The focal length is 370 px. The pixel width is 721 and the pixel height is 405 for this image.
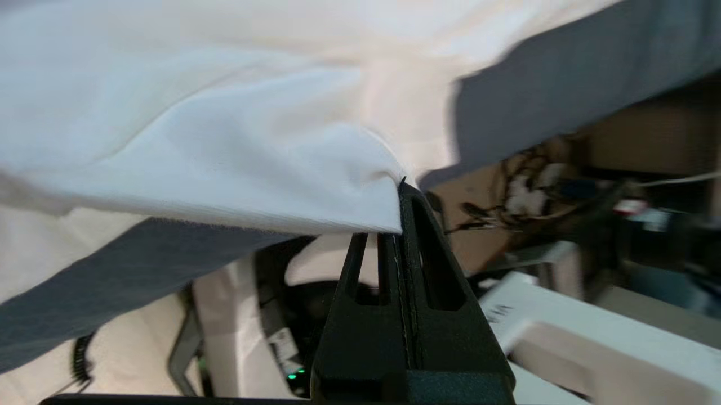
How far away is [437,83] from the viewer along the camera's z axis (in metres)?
0.228

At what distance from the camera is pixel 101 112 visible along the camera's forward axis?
127mm

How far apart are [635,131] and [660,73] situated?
90.1 cm

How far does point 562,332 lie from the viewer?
34.5 cm

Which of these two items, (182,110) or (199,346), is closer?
(182,110)

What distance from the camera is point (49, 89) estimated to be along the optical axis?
121 mm

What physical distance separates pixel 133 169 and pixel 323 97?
8.2cm

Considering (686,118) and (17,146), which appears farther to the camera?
(686,118)

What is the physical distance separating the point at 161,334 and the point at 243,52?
541mm

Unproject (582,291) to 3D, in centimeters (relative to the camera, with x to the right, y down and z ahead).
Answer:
(30.7, 11.6, 50.7)

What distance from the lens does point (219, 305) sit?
53.9cm

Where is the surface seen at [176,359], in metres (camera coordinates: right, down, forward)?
(-0.275, 0.224, 0.541)

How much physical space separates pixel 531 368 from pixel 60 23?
17.30 inches

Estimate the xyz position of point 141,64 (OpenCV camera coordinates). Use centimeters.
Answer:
(-8.2, -5.4, 13.5)

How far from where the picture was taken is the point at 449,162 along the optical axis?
265mm

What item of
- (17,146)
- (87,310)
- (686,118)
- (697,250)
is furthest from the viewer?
(686,118)

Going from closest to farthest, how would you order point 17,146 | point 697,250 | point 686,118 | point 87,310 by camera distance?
point 17,146
point 87,310
point 697,250
point 686,118

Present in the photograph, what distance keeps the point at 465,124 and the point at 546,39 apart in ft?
0.379

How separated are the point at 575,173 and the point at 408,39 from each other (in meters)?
1.566

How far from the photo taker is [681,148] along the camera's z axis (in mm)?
1149

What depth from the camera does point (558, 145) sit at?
4.644 feet

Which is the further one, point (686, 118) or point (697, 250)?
point (686, 118)

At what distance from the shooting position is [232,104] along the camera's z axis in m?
0.143
